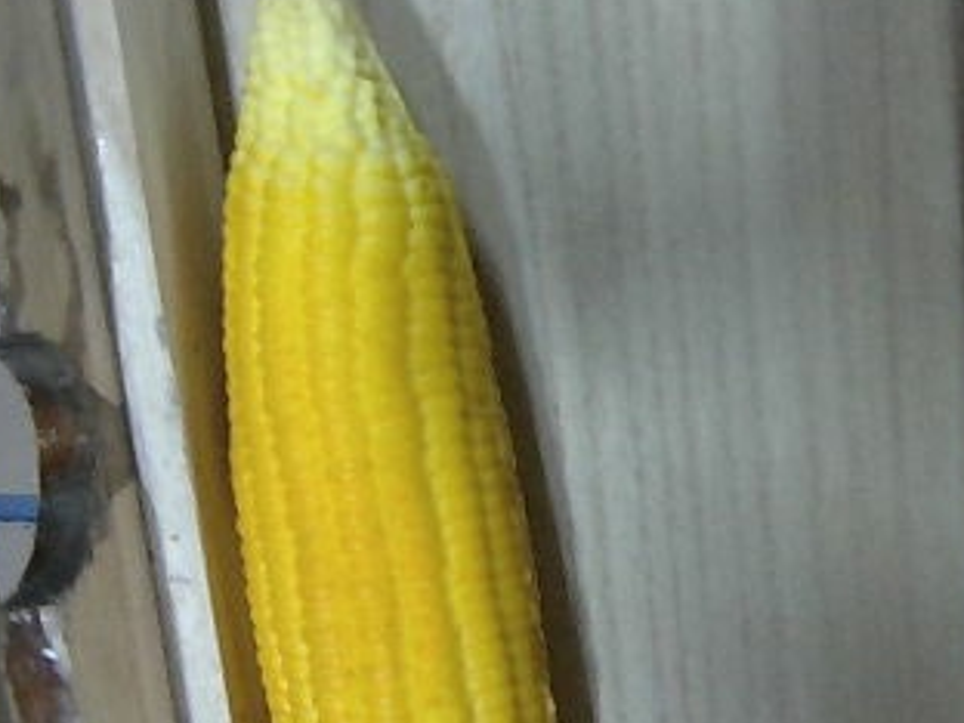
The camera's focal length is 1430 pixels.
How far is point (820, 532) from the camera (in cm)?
28.3
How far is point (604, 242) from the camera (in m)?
0.274
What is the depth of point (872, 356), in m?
0.276
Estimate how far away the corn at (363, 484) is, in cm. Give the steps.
True size ~ 4.8 cm
Edge pixels: (238, 501), (511, 464)
Apparent size = sqrt((511 - 238)**2 + (501 - 464)**2) = 275 px
Distance from the camera = focal length * true size / apparent size = 1430 * 4.8 / 275 = 25.0 cm
